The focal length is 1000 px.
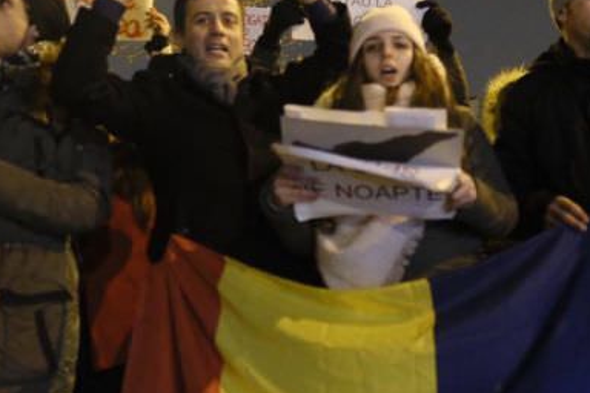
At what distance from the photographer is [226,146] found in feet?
12.4

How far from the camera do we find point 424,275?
342cm

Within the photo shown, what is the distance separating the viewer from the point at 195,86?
3899mm

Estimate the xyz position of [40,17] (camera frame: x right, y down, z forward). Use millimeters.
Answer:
(-959, -679, 3834)

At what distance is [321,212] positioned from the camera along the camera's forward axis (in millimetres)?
3253

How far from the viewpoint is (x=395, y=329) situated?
131 inches

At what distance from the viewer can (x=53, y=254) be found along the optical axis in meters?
3.53

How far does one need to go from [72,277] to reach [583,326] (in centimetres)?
175

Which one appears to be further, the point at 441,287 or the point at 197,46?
the point at 197,46

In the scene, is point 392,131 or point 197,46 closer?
point 392,131

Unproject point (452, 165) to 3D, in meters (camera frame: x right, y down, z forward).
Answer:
(0.48, -0.10, 3.05)

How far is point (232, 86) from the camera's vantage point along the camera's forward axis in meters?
3.87

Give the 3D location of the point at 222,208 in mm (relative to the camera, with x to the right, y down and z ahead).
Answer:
(-265, 40, 3716)

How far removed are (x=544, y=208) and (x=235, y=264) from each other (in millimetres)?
1119

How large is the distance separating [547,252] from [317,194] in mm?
810

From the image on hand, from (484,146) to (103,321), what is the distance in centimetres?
162

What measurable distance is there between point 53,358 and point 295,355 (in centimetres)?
80

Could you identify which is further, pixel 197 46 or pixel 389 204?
pixel 197 46

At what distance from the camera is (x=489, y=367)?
3271mm

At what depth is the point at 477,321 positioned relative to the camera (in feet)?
10.8

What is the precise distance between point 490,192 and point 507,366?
57 centimetres
